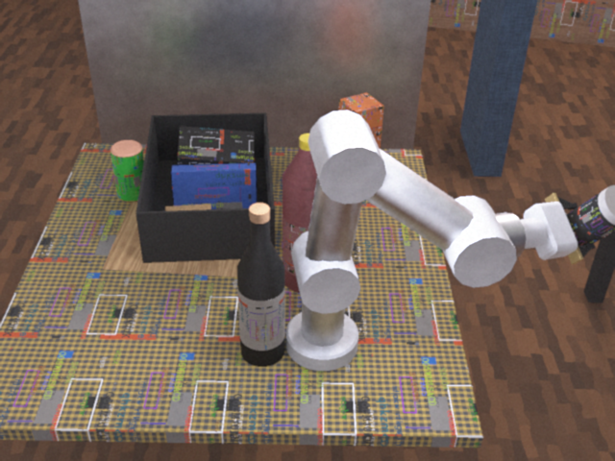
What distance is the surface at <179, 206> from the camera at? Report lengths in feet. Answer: 5.1
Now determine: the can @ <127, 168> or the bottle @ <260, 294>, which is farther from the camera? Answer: can
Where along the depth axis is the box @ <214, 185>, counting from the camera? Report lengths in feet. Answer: 5.2
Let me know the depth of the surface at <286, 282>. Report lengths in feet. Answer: 4.7
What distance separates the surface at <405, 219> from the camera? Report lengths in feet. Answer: 3.6
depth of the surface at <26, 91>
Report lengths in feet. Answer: 11.7
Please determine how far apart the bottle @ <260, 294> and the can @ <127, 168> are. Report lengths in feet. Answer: 1.9
